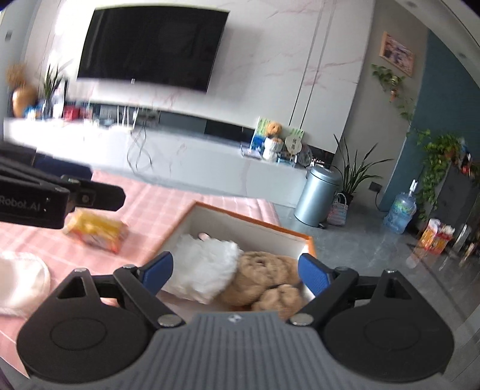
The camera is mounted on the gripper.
With x set to the brown plush towel roll's center column, would img[:, x:] contain the yellow-orange snack packet at pixel x=97, y=231's center?
No.
After swapping the yellow-orange snack packet at pixel x=97, y=231 with the brown plush towel roll, is the brown plush towel roll on the left or right side of the yellow-orange snack packet at pixel x=97, y=231, as seen by the camera?
Left.
